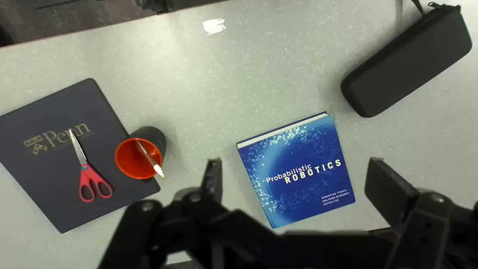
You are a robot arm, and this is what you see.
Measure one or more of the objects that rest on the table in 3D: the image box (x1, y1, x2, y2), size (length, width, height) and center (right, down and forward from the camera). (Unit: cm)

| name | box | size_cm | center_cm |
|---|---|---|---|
| black and orange cup | [115, 126, 166, 180] | [9.8, 8.7, 9.0] | [-19.7, 3.0, 56.7] |

